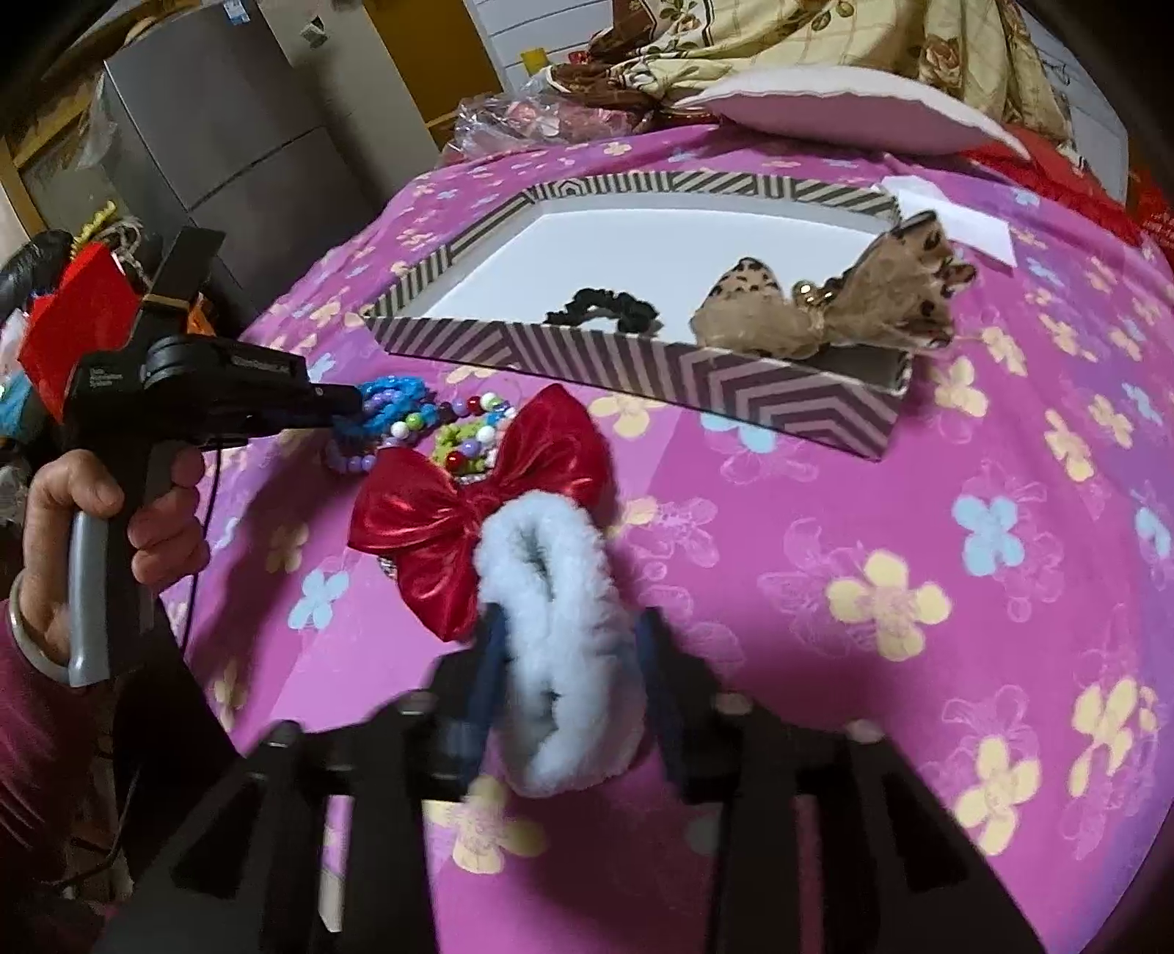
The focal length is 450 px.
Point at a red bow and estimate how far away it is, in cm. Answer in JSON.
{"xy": [413, 518], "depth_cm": 17.2}
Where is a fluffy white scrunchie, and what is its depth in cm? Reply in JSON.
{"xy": [572, 720], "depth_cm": 9.7}
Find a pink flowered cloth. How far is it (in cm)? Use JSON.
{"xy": [874, 607], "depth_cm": 12.0}
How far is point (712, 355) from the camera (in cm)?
15.4
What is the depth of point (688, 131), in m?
0.476
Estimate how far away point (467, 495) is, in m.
0.169
